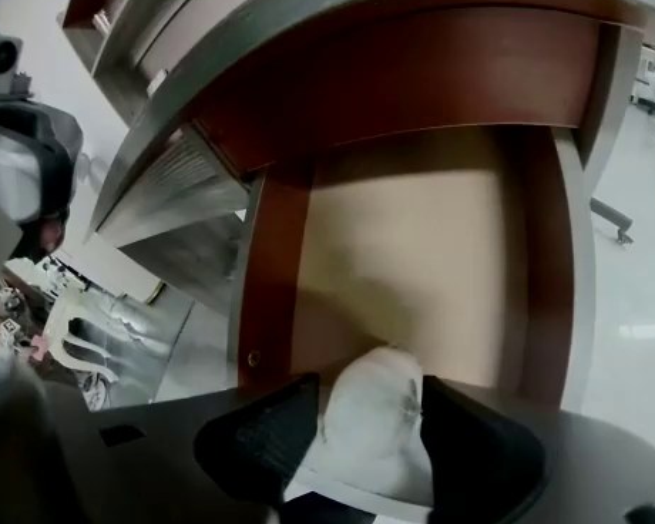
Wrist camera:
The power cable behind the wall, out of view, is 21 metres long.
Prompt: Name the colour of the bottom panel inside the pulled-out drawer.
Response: Light beige

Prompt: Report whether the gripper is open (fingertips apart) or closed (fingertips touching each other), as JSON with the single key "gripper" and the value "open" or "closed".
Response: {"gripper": "open"}

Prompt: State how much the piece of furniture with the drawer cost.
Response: I can't tell what the furniture cost from a photo.

Prompt: Along the viewing direction, how far away is the spot at pixel x=375, y=295 (cm)? Roughly is fine. Number only.
Response: 15

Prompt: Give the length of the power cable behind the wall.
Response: The power cable behind the wall is 21 metres long.

Prompt: Estimate how far from the lens the desk drawer near x=275, y=268 is. Answer in cm. Roughly is fine. Number only.
Response: 17

